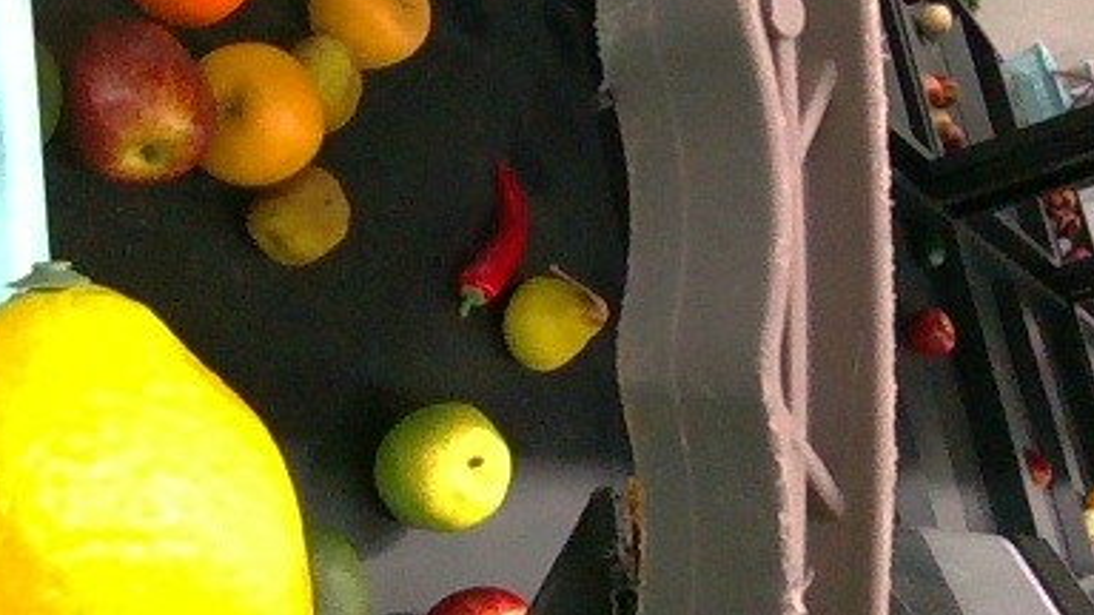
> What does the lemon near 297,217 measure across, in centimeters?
5.9 cm
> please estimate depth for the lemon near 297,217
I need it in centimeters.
66.5 cm
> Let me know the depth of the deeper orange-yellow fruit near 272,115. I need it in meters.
0.631 m
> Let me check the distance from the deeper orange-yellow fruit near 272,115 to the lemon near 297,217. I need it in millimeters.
65 mm
